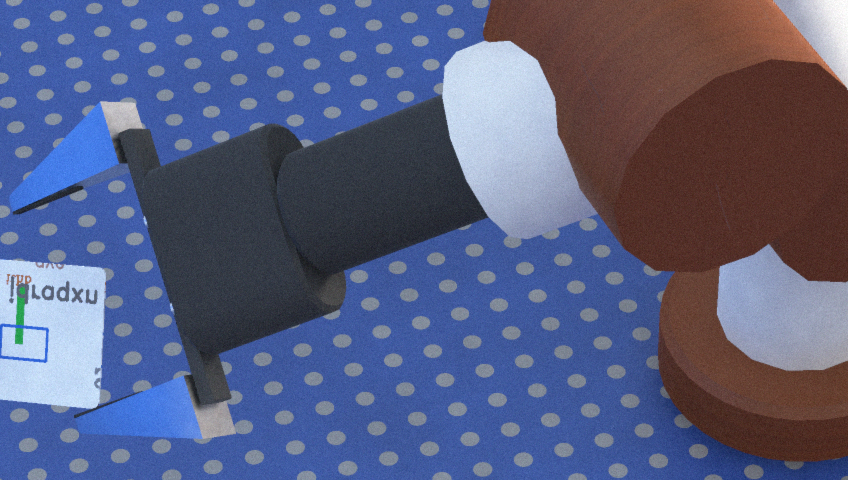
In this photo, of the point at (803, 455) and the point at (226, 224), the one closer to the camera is the point at (226, 224).
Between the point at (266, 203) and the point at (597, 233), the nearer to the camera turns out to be the point at (266, 203).
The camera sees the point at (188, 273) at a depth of one hundred twenty-two centimetres.
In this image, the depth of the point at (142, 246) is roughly one hundred fifty-six centimetres.
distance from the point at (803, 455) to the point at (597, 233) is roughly seventeen centimetres
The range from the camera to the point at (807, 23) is one hundred thirty centimetres.
